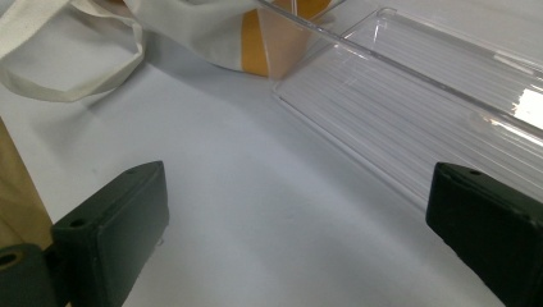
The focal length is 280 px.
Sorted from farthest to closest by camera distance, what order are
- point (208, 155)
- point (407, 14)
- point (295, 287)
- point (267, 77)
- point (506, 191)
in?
point (407, 14) > point (267, 77) > point (208, 155) > point (295, 287) > point (506, 191)

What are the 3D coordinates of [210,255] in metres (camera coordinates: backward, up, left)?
(-0.154, -0.057, 0.034)

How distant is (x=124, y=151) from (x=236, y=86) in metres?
0.10

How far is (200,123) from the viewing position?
210 mm

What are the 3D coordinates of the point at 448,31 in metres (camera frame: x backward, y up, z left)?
(-0.236, 0.104, -0.152)

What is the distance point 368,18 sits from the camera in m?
0.26

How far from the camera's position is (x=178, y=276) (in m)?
0.15

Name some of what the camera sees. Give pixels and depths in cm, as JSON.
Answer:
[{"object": "tray", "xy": [415, 109], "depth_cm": 19.4}]

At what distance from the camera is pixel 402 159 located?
17.3cm

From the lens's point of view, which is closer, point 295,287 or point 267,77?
point 295,287

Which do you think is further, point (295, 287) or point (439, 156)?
point (439, 156)

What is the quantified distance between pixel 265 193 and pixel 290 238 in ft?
0.10

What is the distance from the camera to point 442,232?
8.7 centimetres

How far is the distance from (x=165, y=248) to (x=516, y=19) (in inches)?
12.83

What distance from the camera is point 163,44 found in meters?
0.27

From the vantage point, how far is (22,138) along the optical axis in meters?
0.22

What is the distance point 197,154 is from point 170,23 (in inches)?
4.04

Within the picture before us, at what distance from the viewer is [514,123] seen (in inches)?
7.00
